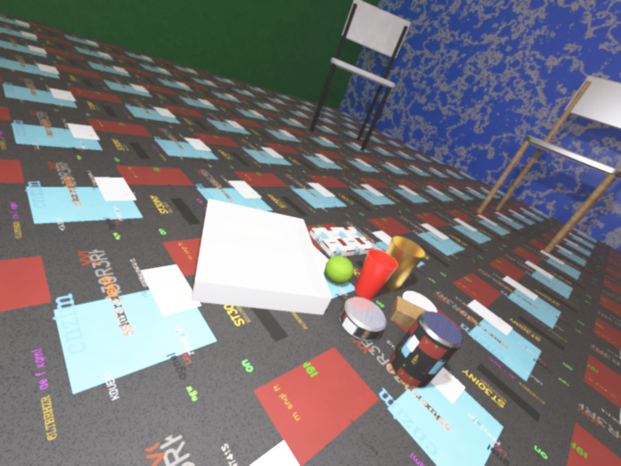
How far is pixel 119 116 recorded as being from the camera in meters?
1.090

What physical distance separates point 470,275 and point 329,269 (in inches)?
22.63

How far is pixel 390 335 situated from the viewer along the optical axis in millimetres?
599

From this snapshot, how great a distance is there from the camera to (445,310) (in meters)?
0.748

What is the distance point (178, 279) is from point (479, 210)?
1.753m

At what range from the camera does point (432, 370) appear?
48.6 cm

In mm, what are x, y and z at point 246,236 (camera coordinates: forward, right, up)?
(713, -149, -8)

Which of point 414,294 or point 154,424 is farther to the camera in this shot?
point 414,294

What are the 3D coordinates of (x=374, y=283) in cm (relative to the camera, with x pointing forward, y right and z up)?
(64.8, 13.5, -10.7)

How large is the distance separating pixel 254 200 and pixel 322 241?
0.247 meters

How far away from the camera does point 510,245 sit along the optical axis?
1.440m

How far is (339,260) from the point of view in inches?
25.94

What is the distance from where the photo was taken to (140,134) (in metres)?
1.015

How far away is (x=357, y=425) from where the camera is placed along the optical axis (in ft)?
1.373

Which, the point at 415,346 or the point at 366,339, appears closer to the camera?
the point at 415,346

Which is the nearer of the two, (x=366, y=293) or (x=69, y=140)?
(x=366, y=293)

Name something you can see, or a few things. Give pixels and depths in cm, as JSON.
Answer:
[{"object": "can", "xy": [425, 349], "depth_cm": 47.4}, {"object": "cup", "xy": [374, 273], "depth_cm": 63.5}, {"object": "box", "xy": [341, 241], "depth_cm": 82.4}]

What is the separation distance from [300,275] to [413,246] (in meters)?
0.287
